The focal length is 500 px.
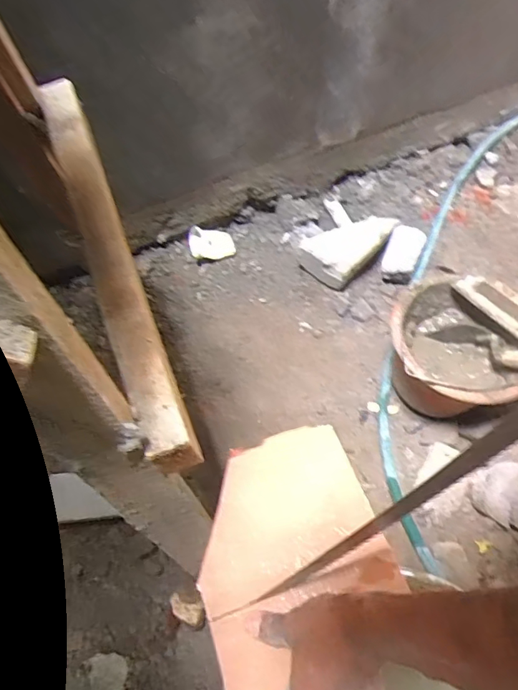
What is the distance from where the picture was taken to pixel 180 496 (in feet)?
1.71

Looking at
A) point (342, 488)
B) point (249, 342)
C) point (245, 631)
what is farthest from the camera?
point (249, 342)

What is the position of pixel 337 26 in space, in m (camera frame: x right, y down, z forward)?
(0.138, -0.563, 0.878)

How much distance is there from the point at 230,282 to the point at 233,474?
0.67 meters

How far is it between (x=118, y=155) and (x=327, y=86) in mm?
419

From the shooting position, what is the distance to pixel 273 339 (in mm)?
1045

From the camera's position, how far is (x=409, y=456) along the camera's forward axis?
898mm

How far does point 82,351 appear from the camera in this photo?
1.103ft

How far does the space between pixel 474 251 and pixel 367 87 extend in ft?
1.41

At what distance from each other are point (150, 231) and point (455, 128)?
80.5cm

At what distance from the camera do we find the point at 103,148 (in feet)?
2.91

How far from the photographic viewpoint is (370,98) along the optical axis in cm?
103.9

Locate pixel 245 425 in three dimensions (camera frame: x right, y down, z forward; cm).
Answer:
(-2.6, 15.4, 94.5)

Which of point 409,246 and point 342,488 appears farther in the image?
point 409,246

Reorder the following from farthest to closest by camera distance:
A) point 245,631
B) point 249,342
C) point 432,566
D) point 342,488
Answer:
point 249,342
point 432,566
point 342,488
point 245,631

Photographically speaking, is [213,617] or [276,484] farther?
[276,484]

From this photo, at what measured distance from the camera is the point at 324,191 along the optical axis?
120.8 cm

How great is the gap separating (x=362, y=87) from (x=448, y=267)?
1.362ft

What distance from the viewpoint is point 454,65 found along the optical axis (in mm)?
1099

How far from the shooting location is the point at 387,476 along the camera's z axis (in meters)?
0.86

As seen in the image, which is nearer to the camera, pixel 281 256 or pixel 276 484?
pixel 276 484

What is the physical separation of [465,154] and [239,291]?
70.6 cm

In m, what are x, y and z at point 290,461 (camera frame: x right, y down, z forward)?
(0.033, 0.121, 0.516)
